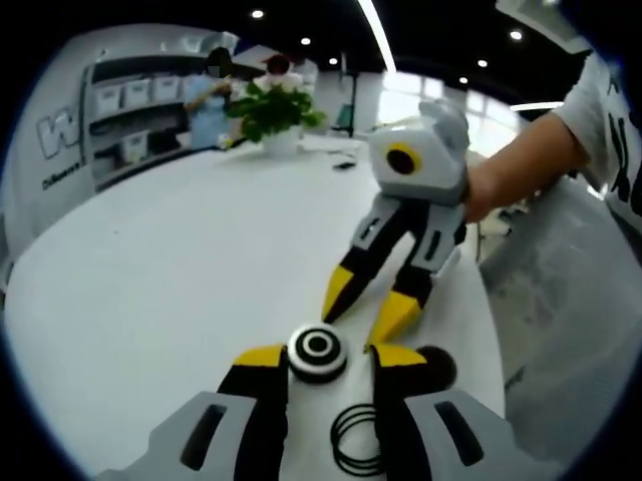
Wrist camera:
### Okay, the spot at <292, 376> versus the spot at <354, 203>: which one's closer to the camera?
the spot at <292, 376>

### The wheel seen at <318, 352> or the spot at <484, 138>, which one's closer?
the wheel seen at <318, 352>

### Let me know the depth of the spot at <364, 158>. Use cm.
84.3 cm

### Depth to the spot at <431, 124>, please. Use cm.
12.1 cm

